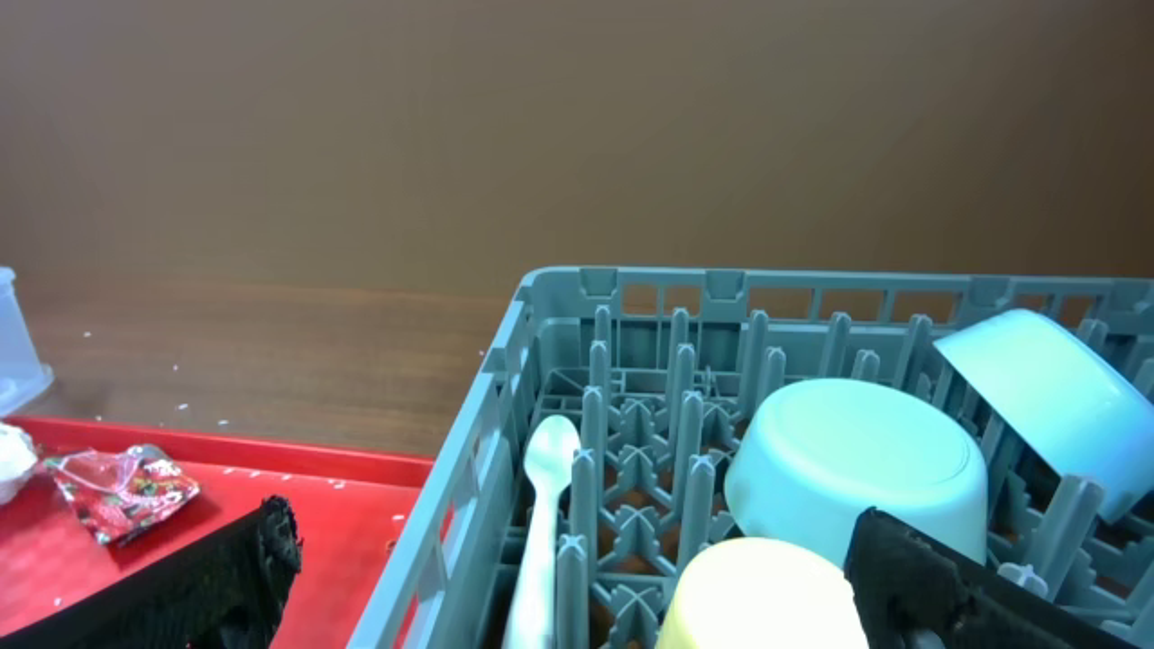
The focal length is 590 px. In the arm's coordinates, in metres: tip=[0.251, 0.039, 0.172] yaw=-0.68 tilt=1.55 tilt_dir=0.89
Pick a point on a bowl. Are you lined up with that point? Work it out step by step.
Bowl: pixel (1048, 384)
Spot straight below the gripper: below the picture
Gap right in the picture ≈ 0.224 m
Gap up in the picture ≈ 0.167 m
Picture right, in the arm's axes = (cos(yaw), sin(yaw)) = (cos(-0.68), sin(-0.68)) = (0.778, -0.629)
Picture up, in the arm's axes = (-sin(yaw), cos(yaw)) = (0.629, 0.778)
Move = gap right × picture right + gap up × picture up = 0.224 × (0.778, -0.629) + 0.167 × (0.629, 0.778) = (0.279, -0.011) m
New position = tip + move = (0.251, 0.039) + (0.279, -0.011) = (0.530, 0.028) m
Distance to move = √(0.279² + (-0.011)²) = 0.279 m
Lined up (within 0.02 m)? 0.279 ≥ 0.02, so no
